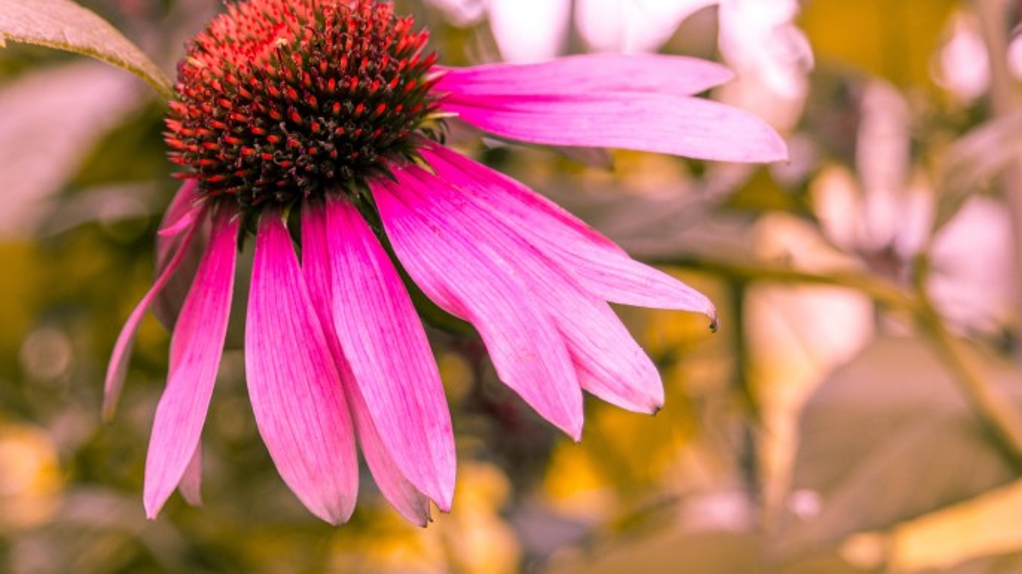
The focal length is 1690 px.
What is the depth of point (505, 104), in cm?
19.0
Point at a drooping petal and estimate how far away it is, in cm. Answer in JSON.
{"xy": [628, 125], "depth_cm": 17.5}
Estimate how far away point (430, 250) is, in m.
0.174
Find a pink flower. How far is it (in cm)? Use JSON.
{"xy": [439, 210], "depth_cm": 17.8}
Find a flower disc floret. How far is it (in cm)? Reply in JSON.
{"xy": [299, 94], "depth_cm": 20.0}
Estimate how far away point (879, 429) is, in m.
0.244
